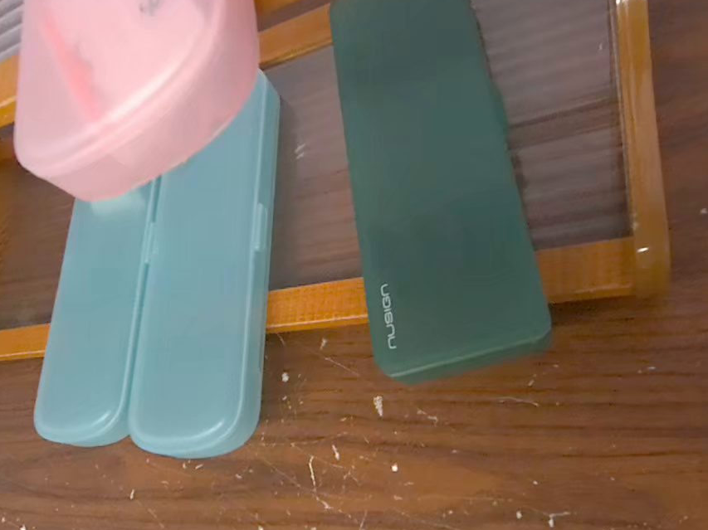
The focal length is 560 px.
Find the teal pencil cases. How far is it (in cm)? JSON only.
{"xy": [207, 256], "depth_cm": 30.3}
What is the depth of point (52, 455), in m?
0.383
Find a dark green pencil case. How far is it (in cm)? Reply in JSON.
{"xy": [439, 188], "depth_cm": 23.7}
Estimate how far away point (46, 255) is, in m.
0.432
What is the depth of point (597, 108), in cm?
25.2
